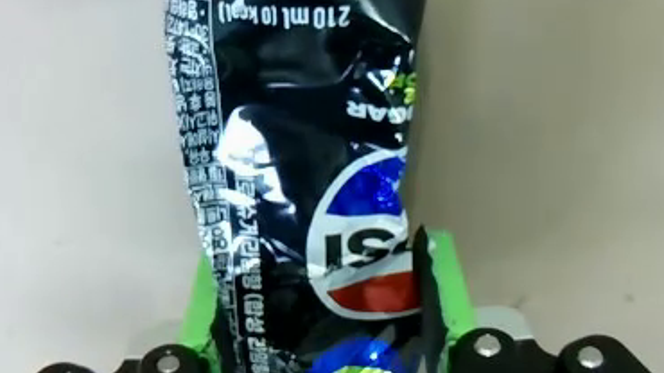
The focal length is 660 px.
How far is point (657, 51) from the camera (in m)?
0.144
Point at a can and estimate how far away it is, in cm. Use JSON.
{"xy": [295, 147], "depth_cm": 10.9}
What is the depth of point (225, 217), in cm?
11.6
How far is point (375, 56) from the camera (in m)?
0.106
